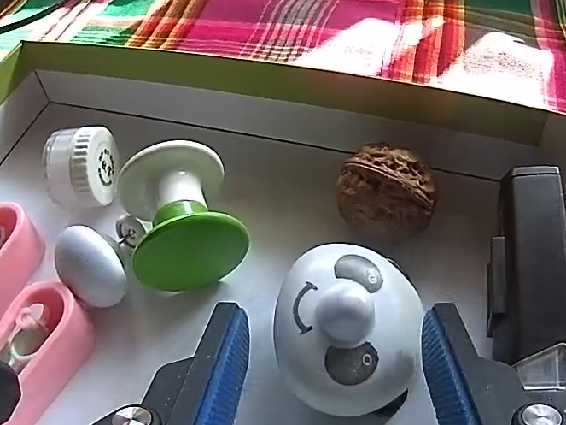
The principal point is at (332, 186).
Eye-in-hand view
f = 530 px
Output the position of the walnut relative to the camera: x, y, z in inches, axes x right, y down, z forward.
(0.6, 0.0, 5.8)
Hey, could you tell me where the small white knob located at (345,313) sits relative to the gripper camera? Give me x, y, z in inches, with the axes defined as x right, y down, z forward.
(0.1, 1.2, 4.7)
